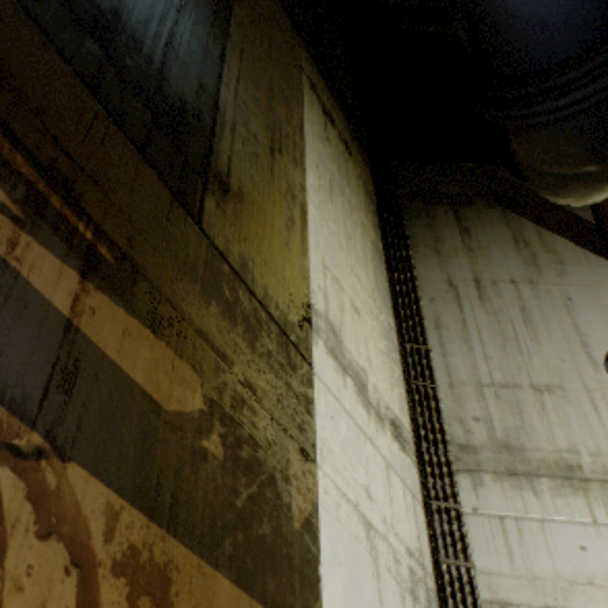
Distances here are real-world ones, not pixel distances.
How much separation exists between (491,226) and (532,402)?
10.1 ft

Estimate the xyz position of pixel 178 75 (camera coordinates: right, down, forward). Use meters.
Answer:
(-0.91, -1.58, 4.74)

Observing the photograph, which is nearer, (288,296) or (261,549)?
(261,549)

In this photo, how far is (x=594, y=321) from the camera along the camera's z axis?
8365 mm

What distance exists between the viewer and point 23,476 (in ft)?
6.53

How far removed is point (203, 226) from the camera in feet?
13.5

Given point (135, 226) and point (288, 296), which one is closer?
point (135, 226)

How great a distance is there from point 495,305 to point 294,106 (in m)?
3.28

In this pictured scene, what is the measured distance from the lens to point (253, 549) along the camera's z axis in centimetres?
315

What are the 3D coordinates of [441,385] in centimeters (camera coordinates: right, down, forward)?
(137, 89, 733)

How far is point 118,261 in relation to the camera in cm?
306

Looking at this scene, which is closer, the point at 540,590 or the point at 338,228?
the point at 540,590

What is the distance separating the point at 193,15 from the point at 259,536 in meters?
4.24

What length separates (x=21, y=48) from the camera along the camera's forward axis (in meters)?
3.02

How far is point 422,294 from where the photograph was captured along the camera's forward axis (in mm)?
8420

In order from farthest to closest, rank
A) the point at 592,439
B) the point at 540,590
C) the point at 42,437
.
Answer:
the point at 592,439, the point at 540,590, the point at 42,437

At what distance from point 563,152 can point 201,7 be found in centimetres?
397

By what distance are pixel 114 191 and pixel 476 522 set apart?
4515mm

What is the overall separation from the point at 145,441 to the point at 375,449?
10.3 ft

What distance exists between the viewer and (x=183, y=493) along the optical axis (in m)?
2.79

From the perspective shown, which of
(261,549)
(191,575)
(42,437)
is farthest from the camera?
(261,549)

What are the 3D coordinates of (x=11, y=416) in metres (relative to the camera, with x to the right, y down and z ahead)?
(-0.98, 0.37, 2.05)

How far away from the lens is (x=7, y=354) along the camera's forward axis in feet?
7.03
